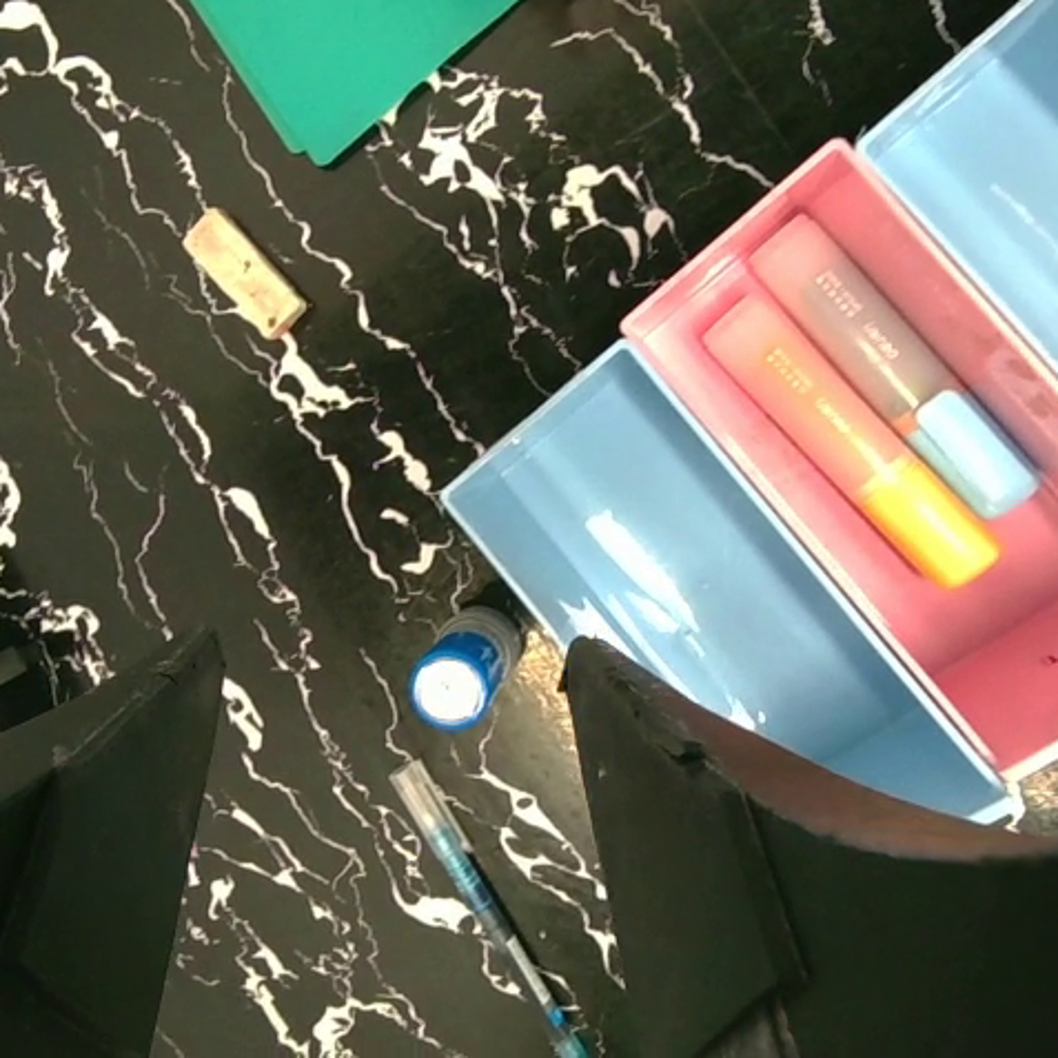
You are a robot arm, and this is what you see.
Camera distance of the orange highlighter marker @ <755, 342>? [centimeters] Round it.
29 cm.
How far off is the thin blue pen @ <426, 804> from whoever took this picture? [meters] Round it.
0.35 m.
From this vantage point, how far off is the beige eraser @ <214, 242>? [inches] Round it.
14 in.
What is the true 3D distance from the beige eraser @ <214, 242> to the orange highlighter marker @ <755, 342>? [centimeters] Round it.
21 cm.
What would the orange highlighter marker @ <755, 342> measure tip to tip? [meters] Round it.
0.12 m.
